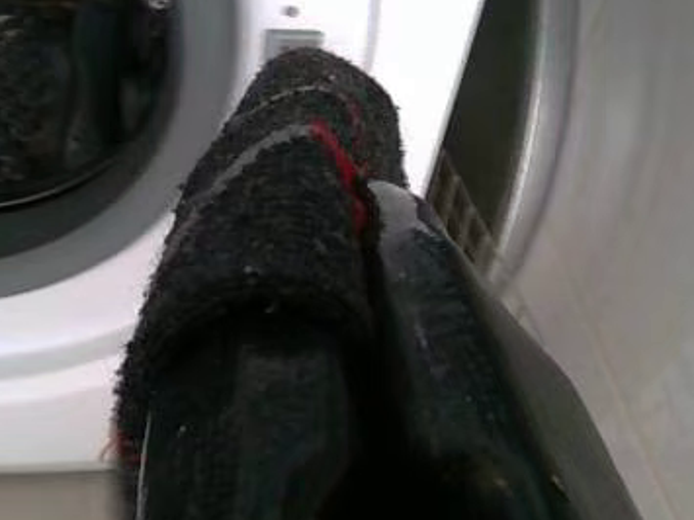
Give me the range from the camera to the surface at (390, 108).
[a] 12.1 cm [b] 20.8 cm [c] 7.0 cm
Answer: a
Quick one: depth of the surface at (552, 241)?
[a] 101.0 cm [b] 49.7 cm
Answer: b
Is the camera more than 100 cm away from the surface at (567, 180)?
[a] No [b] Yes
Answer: a
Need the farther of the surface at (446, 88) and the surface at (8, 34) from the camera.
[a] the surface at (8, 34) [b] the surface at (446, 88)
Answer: a
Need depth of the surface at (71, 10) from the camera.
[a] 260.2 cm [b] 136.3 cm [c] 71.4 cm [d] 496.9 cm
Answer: c
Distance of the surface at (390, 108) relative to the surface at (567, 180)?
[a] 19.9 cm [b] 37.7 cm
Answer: b
